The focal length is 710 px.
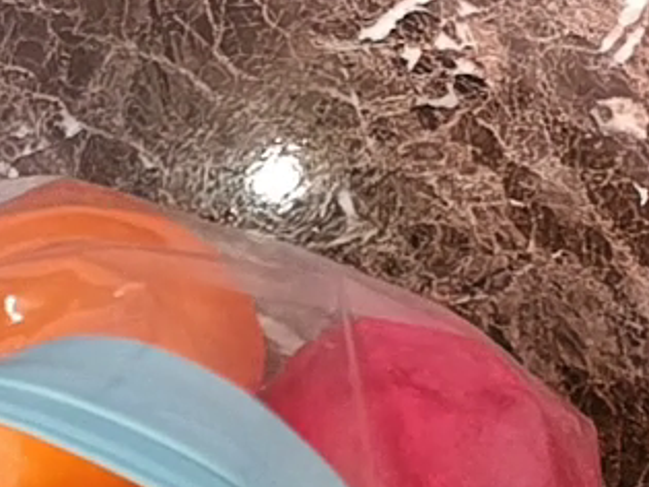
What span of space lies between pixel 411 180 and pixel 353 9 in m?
0.06

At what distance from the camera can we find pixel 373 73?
7.92 inches

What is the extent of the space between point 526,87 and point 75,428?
163 mm

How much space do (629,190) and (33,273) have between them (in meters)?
0.15

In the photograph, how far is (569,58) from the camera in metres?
0.19

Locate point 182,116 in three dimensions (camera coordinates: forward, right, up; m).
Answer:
(0.209, -0.043, 0.039)

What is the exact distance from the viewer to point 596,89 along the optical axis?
0.19 meters

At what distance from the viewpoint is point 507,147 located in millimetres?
189

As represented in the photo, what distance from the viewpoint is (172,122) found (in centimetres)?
20.9

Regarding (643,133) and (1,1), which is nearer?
(643,133)

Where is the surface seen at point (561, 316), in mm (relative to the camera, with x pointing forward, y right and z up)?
(175, 61, -18)

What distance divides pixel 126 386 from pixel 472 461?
5.3cm

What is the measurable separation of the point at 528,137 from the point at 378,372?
4.22 inches

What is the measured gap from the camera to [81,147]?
0.697 ft

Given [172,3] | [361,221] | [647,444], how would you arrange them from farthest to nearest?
[172,3]
[361,221]
[647,444]

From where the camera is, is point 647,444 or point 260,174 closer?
point 647,444

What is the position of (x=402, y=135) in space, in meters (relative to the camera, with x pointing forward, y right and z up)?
(0.195, 0.022, 0.030)

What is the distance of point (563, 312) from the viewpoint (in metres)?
0.17

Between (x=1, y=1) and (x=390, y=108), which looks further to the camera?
(x=1, y=1)

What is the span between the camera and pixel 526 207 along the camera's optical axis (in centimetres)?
18.4

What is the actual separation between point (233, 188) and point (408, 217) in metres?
0.05

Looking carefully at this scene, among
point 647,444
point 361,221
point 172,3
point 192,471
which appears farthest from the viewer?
point 172,3

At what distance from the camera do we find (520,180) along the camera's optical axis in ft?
0.61
